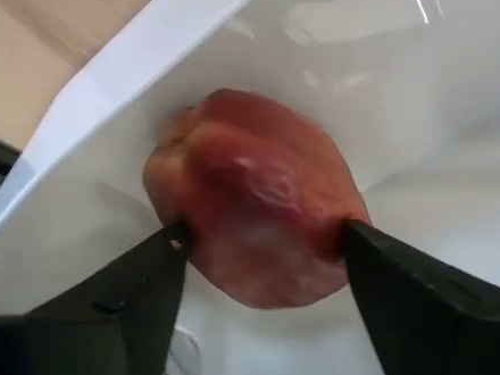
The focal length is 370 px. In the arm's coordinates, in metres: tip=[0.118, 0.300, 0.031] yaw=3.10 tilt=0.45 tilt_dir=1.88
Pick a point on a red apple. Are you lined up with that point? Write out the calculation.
Red apple: pixel (258, 224)
Where the gripper would land: (276, 242)
Error right in the image ≈ -0.006 m
Error up in the image ≈ 0.011 m
Image right, in the arm's axes = (cos(yaw), sin(yaw)) = (cos(3.10), sin(3.10)) = (-0.999, 0.042)
Image up, in the arm's axes = (-sin(yaw), cos(yaw)) = (-0.042, -0.999)
Move = error right * image right + error up * image up = -0.006 * (-0.999, 0.042) + 0.011 * (-0.042, -0.999) = (0.006, -0.011) m
Goal = tip + move = (0.118, 0.300) + (0.006, -0.011) = (0.124, 0.289) m
Distance to move = sqrt(0.006^2 + (-0.011)^2) = 0.013 m
Lined up (within 0.02 m)? 0.013 < 0.02, so yes
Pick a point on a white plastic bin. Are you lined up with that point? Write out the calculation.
White plastic bin: pixel (468, 202)
Where the gripper would land: (276, 242)
Error right in the image ≈ 0.082 m
Error up in the image ≈ -0.018 m (measured parallel to the ground, though from here the point appears above the landing spot)
Image right, in the arm's axes = (cos(yaw), sin(yaw)) = (cos(3.10), sin(3.10)) = (-0.999, 0.042)
Image up, in the arm's axes = (-sin(yaw), cos(yaw)) = (-0.042, -0.999)
Move = error right * image right + error up * image up = 0.082 * (-0.999, 0.042) + (-0.018) * (-0.042, -0.999) = (-0.081, 0.021) m
Goal = tip + move = (0.118, 0.300) + (-0.081, 0.021) = (0.037, 0.321) m
Distance to move = sqrt((-0.081)^2 + 0.021^2) = 0.084 m
Lined up (within 0.02 m)? 0.084 >= 0.02, so no
